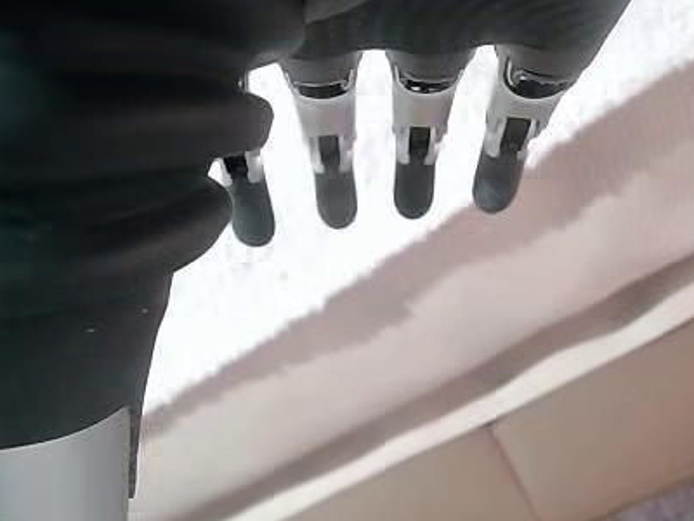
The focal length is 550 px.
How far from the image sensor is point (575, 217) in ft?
0.758

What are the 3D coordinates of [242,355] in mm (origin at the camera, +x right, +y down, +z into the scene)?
(-45, 41, 231)

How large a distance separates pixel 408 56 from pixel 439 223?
111mm

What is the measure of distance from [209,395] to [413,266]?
4.25 inches

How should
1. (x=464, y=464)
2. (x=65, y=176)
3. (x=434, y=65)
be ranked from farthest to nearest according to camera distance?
(x=464, y=464) > (x=434, y=65) > (x=65, y=176)

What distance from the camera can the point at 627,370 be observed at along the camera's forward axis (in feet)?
1.000

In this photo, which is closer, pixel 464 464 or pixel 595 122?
pixel 595 122

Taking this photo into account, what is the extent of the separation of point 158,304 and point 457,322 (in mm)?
209

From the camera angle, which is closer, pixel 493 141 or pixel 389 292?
pixel 493 141

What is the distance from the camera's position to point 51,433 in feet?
0.174

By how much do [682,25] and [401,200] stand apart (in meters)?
0.117

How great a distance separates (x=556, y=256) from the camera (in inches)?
9.58

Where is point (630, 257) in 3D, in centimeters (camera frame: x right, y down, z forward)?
(13.5, -0.1, 25.9)

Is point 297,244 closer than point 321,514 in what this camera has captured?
Yes

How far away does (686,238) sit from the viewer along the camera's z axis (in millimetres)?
261

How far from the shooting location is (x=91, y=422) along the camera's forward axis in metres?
0.056

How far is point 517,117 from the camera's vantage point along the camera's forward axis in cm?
13.1

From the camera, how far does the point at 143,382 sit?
0.063m

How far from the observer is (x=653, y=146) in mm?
216

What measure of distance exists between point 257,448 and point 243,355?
80 millimetres

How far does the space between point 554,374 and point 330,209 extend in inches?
8.29

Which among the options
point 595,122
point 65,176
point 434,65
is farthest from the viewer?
point 595,122

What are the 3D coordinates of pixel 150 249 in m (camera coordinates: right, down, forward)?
(-0.020, -0.001, 0.057)
